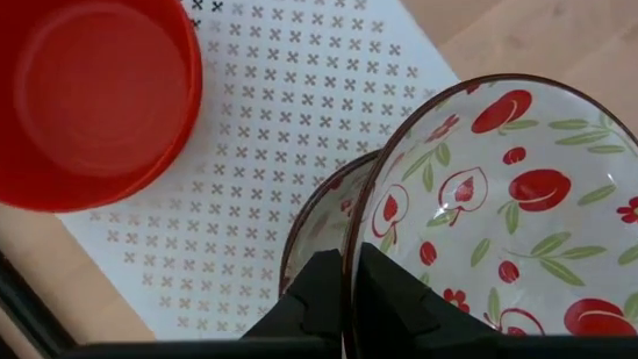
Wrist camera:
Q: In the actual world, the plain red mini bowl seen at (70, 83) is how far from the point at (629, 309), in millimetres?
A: 268 mm
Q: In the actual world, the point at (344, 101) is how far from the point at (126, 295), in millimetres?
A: 169 mm
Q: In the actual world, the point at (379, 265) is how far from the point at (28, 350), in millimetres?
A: 425 mm
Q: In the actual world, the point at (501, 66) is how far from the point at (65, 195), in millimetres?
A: 385 mm
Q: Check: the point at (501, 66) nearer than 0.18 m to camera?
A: no
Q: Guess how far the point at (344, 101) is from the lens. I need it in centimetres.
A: 22.2 cm
